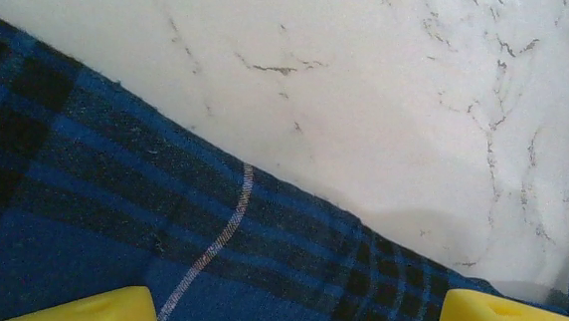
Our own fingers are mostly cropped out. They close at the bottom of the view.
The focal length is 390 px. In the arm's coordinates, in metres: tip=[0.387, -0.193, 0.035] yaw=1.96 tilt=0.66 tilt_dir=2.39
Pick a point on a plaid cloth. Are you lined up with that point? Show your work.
Plaid cloth: at (298, 318)
Going straight down, the gripper lands at: (279, 294)
Offset right in the image ≈ 0.006 m
Offset up in the image ≈ -0.008 m
Image right, in the arm's axes = (cos(yaw), sin(yaw)) = (cos(1.96), sin(1.96)) = (-0.379, 0.925)
Image up, in the arm's axes = (-sin(yaw), cos(yaw)) = (-0.925, -0.379)
Move = offset right × image right + offset up × image up = 0.006 × (-0.379, 0.925) + (-0.008) × (-0.925, -0.379) = (0.005, 0.009) m
Goal = tip + move = (0.387, -0.193) + (0.005, 0.009) = (0.392, -0.184) m
Length of the move = √(0.005² + 0.009²) = 0.010 m
Lined up (within 0.02 m)? 0.010 < 0.02, so yes
